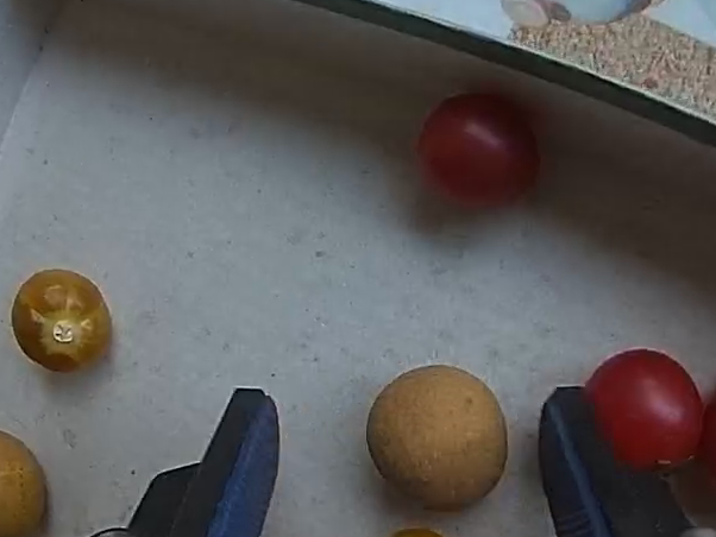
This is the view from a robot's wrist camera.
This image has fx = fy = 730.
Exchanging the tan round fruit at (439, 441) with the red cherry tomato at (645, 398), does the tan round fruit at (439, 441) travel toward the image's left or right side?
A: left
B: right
B
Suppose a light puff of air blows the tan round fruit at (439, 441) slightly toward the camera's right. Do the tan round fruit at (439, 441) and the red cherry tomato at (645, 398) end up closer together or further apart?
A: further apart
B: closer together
B
